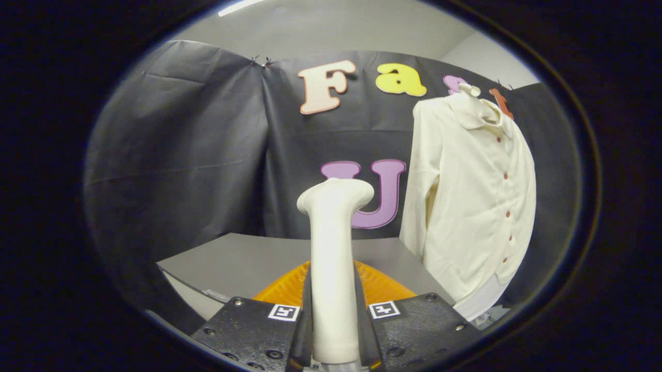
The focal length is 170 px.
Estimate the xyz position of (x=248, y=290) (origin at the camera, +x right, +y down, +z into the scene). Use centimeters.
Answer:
(-12.5, 16.4, 18.4)

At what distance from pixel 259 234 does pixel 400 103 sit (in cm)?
86.8

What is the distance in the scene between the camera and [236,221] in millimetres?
505

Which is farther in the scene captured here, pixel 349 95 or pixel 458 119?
pixel 349 95

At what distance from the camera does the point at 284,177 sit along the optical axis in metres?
0.658

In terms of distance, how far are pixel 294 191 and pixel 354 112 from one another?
448 millimetres

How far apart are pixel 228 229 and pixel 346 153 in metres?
0.532

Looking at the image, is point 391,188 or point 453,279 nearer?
point 453,279

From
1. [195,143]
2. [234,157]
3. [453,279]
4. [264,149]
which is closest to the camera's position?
[453,279]

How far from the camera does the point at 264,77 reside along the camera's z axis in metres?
0.611

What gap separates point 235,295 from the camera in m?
0.163

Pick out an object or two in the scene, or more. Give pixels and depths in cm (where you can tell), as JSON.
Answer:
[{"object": "steamer", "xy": [333, 268]}, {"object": "shirt", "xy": [470, 206], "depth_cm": 25.0}, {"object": "grey table", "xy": [248, 258], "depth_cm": 29.7}]

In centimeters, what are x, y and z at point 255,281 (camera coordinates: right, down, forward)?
(-12.5, 16.2, 21.2)

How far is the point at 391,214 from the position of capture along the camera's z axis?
0.622 m

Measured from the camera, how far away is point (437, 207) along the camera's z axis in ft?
0.888

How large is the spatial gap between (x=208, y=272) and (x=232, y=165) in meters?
0.423

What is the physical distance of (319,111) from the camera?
0.629 m

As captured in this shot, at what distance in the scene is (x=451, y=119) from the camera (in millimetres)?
267
